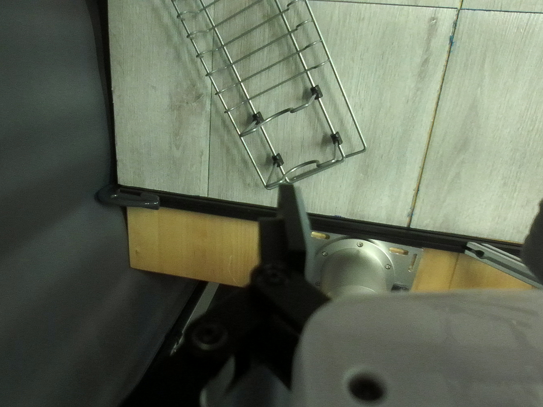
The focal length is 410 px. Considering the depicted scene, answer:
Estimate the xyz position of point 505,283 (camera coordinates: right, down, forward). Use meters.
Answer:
(0.346, 0.119, 0.621)

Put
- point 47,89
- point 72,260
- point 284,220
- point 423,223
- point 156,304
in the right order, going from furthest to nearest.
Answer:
point 156,304
point 423,223
point 72,260
point 47,89
point 284,220

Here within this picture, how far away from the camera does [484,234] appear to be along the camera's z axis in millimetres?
599

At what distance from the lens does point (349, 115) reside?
57.1cm

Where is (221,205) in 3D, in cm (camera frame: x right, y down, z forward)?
(-7.9, 0.3, 64.1)

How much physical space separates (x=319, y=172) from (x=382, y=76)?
0.156 m

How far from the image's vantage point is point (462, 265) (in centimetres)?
62.2

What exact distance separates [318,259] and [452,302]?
1.910 feet

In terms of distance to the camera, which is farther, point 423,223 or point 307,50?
point 423,223

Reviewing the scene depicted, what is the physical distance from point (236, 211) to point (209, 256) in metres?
0.109

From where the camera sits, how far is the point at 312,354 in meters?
0.074

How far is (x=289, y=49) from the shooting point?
21.70 inches

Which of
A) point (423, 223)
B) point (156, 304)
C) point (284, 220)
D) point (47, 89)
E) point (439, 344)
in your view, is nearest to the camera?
point (439, 344)

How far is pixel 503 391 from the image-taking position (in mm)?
66

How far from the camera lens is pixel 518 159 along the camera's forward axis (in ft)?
1.827

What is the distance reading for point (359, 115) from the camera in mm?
570

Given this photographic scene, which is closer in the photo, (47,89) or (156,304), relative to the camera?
(47,89)

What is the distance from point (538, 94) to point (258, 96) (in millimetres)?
356

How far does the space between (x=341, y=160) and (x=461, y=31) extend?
215mm

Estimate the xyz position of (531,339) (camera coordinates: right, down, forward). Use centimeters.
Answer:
(4.6, 2.4, 7.4)

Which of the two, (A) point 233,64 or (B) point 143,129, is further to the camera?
(B) point 143,129

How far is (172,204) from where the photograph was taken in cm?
65.0

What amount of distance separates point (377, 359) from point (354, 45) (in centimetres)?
53.0
